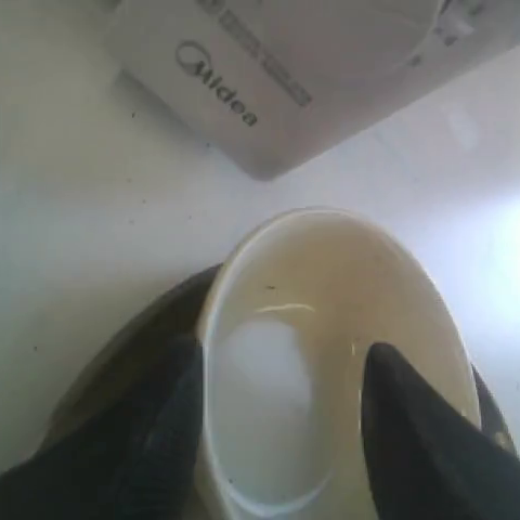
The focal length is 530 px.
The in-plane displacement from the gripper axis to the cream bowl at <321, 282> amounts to 1.6 cm right and 2.4 cm down.
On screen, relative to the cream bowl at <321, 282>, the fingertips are lower.
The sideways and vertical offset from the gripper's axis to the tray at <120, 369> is 5.3 cm left and 2.9 cm down.
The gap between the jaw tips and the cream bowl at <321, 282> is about 10.5 cm.
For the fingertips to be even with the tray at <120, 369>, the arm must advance 4.7 cm.
